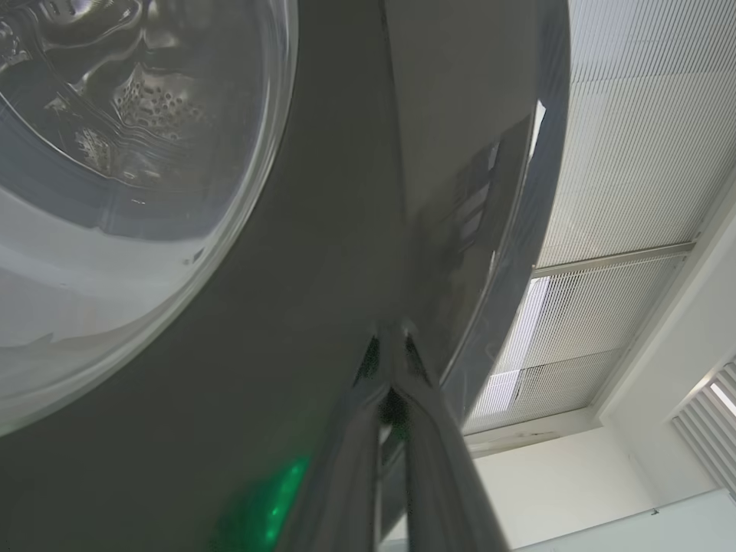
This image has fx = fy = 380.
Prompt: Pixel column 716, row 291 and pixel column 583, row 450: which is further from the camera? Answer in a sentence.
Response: Out of pixel column 716, row 291 and pixel column 583, row 450, the one further from the camera is pixel column 583, row 450.

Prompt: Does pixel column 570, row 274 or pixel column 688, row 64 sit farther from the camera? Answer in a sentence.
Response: Of pixel column 570, row 274 and pixel column 688, row 64, the more distant from the viewpoint is pixel column 570, row 274.

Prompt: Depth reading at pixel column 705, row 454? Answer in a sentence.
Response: The camera is separated from pixel column 705, row 454 by 194 cm.

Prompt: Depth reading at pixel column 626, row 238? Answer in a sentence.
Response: The z-distance from the camera to pixel column 626, row 238 is 182 cm.

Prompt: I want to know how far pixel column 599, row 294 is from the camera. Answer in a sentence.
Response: Measured from the camera, pixel column 599, row 294 is 205 cm away.

